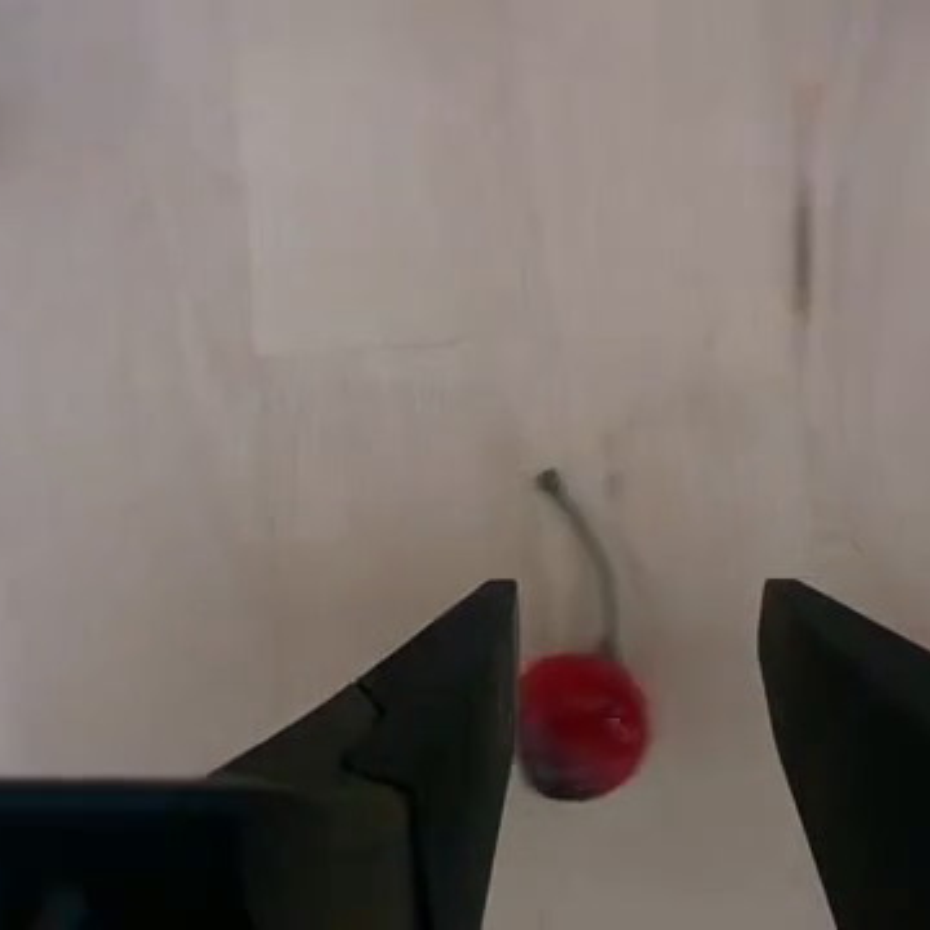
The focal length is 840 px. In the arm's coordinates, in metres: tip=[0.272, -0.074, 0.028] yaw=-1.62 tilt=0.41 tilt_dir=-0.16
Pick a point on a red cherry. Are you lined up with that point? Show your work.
Red cherry: at (579, 724)
Spot straight below the gripper: (591, 592)
Gap right in the image ≈ -0.004 m
Gap up in the image ≈ -0.018 m
Image right, in the arm's axes = (cos(yaw), sin(yaw)) = (cos(-1.62), sin(-1.62)) = (-0.049, -0.999)
Image up, in the arm's axes = (-sin(yaw), cos(yaw)) = (0.999, -0.049)
Move = gap right × image right + gap up × image up = -0.004 × (-0.049, -0.999) + (-0.018) × (0.999, -0.049) = (-0.018, 0.005) m
Goal = tip + move = (0.272, -0.074) + (-0.018, 0.005) = (0.254, -0.069) m
Length of the move = √((-0.018)² + 0.005²) = 0.019 m
Lined up (within 0.02 m)? 0.019 < 0.02, so yes
